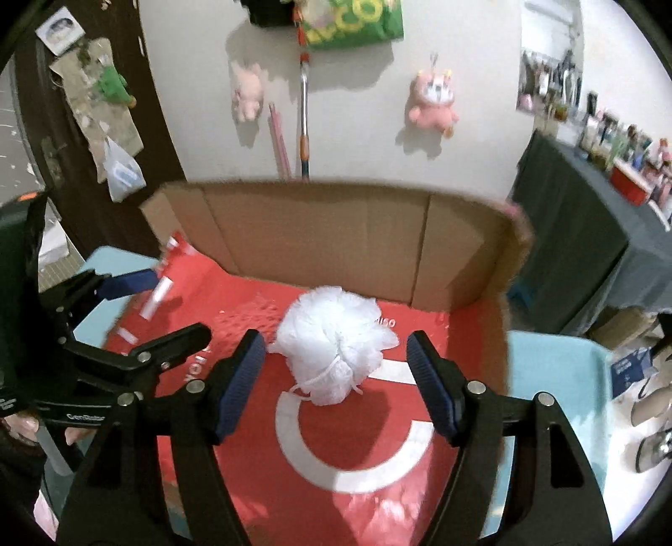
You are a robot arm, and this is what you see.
<question>Is it the case that point (134,121) lies farther from the camera than point (382,49)?</question>
<answer>yes</answer>
<question>Next, the distance between point (134,121) and point (503,117).</question>
<answer>Looks like 1.709 m.</answer>
<question>Please identify which of point (401,353) and point (207,88) is nearest the camera.</question>
<answer>Point (401,353) is the nearer one.</answer>
<question>Is point (503,117) nearer than 2 m to the camera or not?</question>
<answer>yes</answer>
<question>For this image, determine the depth of point (304,58).</question>
<answer>It's roughly 0.744 m from the lens.</answer>
<question>How far is point (532,155) from me, looking through this camera?</question>
<answer>0.702 m, roughly.</answer>
